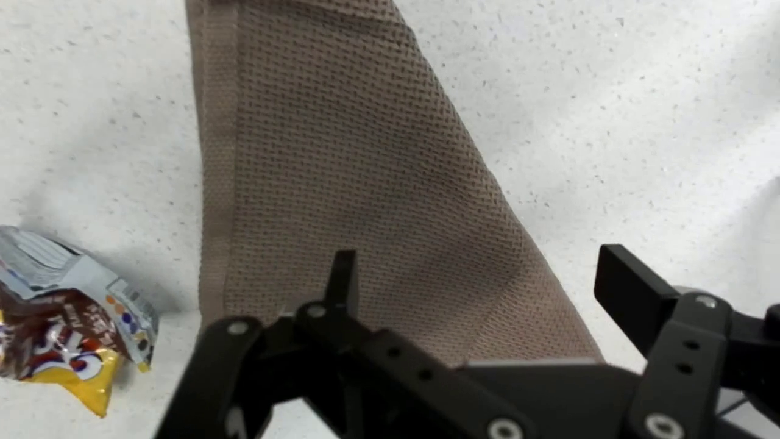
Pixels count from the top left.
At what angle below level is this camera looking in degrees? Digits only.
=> 60
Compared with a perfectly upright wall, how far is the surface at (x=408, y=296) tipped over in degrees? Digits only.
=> 87
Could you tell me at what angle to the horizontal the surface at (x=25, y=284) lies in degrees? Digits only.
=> 79
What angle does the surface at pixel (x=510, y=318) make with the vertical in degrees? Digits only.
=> 66
